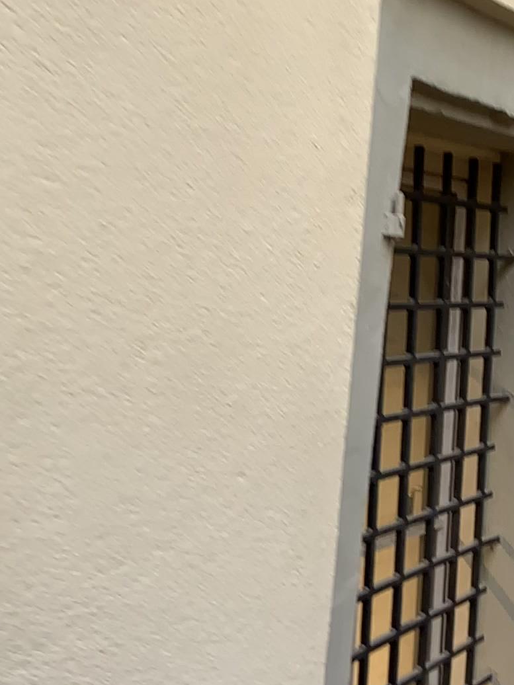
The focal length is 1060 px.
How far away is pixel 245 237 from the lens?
1.26 m

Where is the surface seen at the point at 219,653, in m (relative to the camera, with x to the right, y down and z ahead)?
(-0.04, 0.38, 1.33)

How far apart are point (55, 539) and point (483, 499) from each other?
1.50 m

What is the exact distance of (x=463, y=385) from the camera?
229 cm

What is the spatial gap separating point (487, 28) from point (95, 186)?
102 cm

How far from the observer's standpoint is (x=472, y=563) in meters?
2.41

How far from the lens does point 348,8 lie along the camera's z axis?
4.54 ft

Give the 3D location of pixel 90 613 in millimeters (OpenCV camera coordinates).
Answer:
(-171, 280, 1138)

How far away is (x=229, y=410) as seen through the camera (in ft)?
4.22

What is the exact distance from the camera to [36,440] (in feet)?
3.42

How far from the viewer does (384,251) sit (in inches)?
66.9

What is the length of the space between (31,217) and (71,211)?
0.05m

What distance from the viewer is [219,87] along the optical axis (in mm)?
1189

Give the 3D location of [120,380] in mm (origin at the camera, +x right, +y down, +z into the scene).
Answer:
(-141, 39, 1125)

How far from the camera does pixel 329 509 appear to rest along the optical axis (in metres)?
1.50
